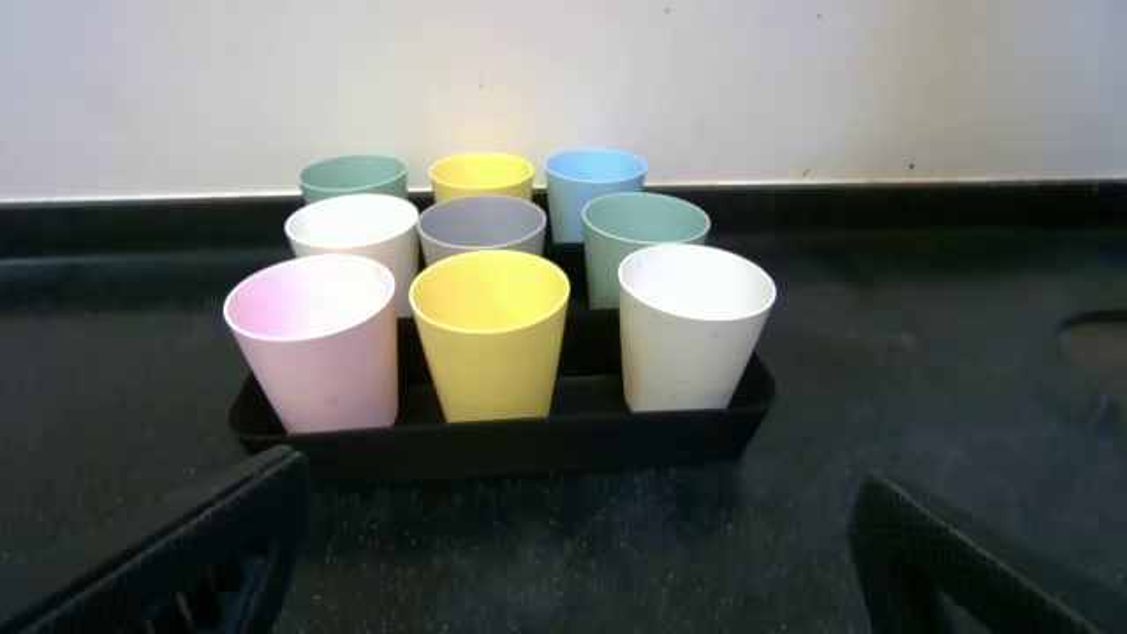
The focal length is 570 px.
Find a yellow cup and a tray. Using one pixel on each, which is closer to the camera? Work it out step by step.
Yellow cup: pixel (490, 331), depth ≈ 23.2 cm
Tray: pixel (513, 442), depth ≈ 26.7 cm
Depths: 23.2 < 26.7
Closer to the camera: yellow cup
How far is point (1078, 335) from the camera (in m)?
0.402
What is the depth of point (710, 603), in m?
0.229
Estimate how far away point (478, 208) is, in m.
0.362
